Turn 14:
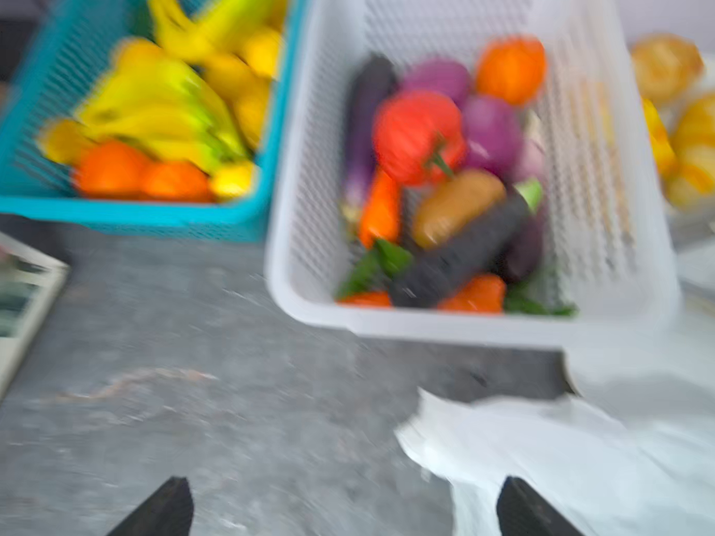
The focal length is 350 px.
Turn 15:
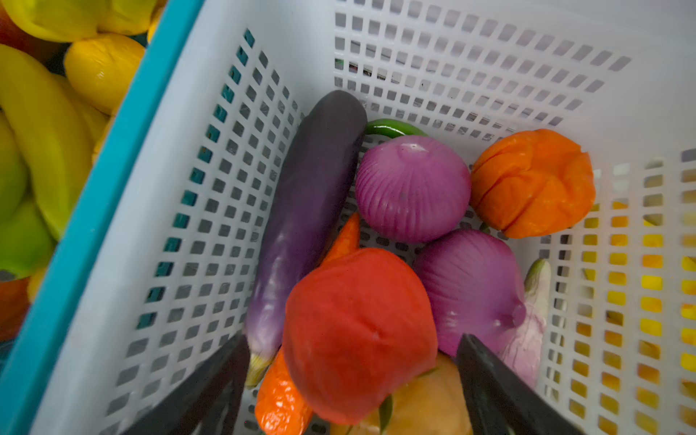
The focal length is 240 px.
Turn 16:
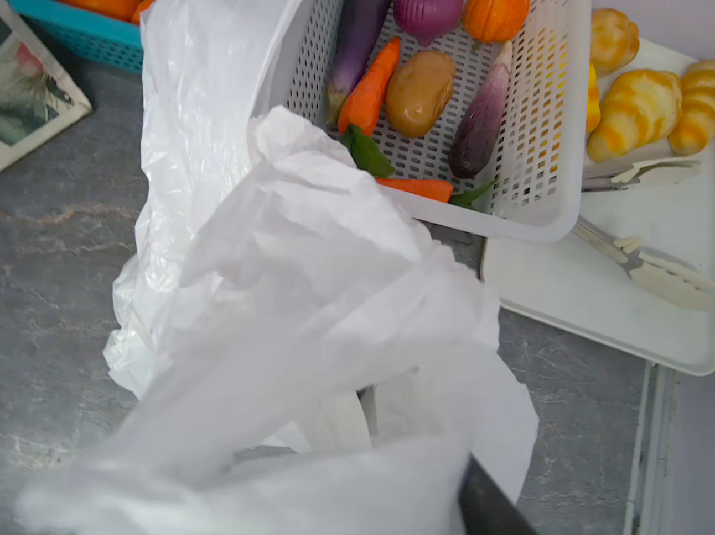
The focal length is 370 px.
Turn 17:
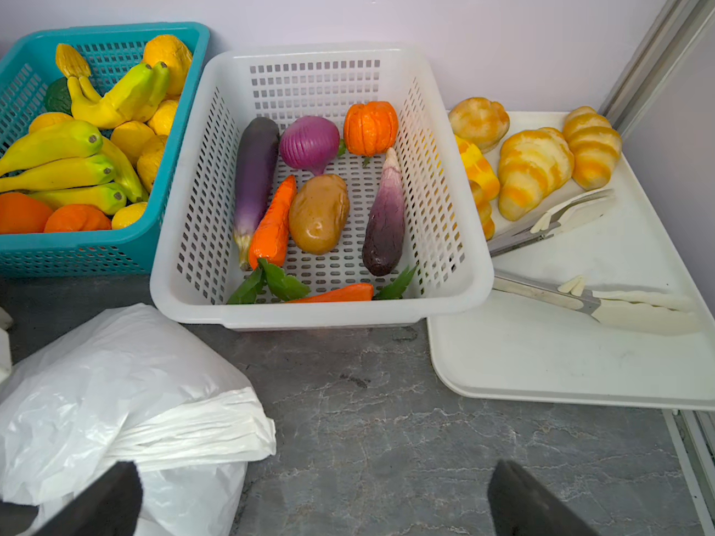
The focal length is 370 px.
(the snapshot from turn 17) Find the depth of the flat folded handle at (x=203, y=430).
22.8 cm.
